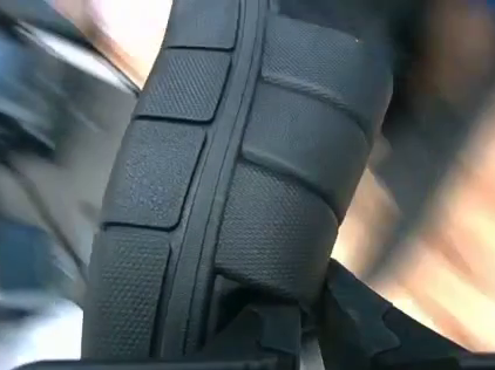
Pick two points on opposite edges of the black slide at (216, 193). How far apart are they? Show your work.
Real size ≈ 5.5 cm
Opposite edges: (117, 158), (335, 236)
Size in the image = √((335 - 117)² + (236 - 158)²) = 232 px
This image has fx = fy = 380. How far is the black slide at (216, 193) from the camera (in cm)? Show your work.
Distance = focal length × real size / size in the image = 380 × 5.5 / 232 = 9.0 cm
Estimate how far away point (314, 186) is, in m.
0.089
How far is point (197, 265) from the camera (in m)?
0.081
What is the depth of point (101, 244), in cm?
8.3
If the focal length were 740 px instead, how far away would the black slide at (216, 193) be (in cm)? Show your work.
Distance = focal length × real size / size in the image = 740 × 5.5 / 232 = 17.5 cm
